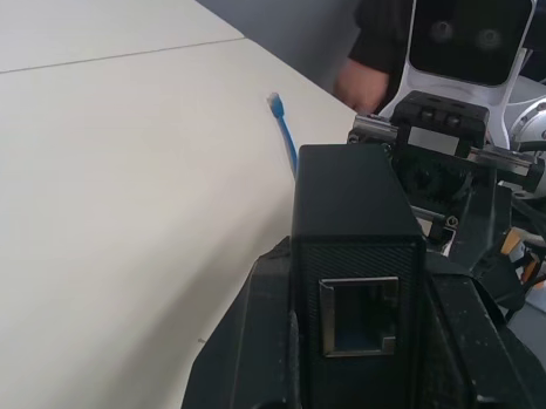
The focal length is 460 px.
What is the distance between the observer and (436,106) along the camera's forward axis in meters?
0.184

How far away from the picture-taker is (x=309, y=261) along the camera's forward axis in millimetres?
72

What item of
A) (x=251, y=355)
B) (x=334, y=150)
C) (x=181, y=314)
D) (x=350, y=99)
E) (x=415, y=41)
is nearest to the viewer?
(x=251, y=355)

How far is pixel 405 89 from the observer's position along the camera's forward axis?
0.648 ft

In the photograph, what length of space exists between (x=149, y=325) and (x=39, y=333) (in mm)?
51

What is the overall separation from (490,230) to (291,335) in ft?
0.362

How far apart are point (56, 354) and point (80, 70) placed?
28.6 centimetres

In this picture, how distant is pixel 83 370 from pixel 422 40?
20.1 cm

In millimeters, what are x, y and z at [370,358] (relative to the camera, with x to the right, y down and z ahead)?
(16, 25, 74)

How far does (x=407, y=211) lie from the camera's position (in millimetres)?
76

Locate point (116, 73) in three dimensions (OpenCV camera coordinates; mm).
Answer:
(-144, -122, 445)

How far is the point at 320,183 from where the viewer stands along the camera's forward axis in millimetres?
90

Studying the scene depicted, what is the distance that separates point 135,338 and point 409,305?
19.1cm

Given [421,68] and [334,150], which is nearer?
[334,150]

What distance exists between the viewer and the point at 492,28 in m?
0.160

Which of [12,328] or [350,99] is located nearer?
[12,328]

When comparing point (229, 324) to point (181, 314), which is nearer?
point (229, 324)

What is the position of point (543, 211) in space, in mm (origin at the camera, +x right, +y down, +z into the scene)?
(178, 4, 290)

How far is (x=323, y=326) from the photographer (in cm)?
7.4

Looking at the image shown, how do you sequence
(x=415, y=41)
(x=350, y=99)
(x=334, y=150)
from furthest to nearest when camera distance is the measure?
(x=350, y=99) → (x=415, y=41) → (x=334, y=150)

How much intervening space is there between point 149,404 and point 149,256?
0.094 metres

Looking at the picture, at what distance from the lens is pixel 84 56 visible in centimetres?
44.3

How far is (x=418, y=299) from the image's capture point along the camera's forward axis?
0.235ft
